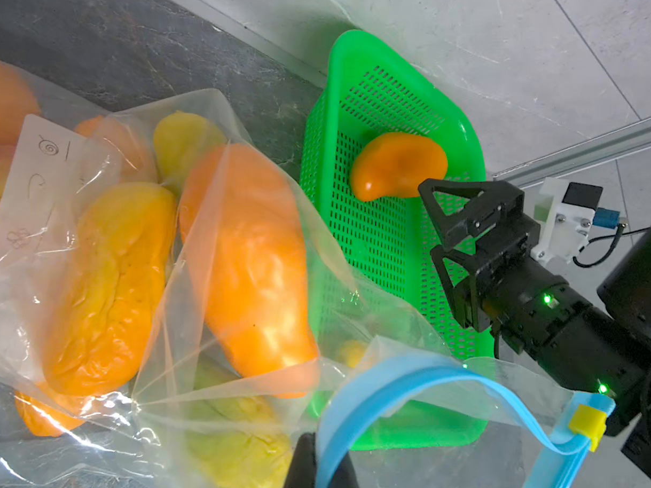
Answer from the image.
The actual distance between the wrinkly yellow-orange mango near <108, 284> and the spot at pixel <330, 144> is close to 8.6 inches.
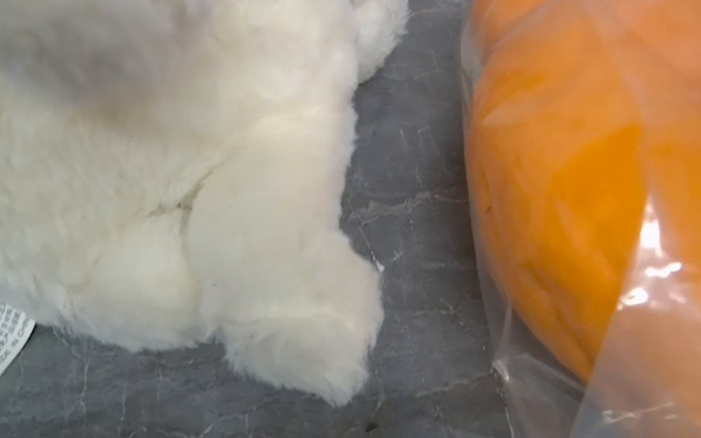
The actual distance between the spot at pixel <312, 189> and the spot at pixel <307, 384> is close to 1.9 inches.
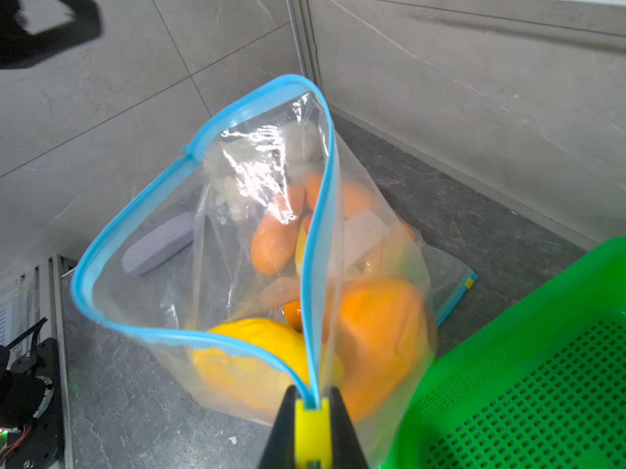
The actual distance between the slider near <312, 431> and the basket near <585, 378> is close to 15.0 inches.
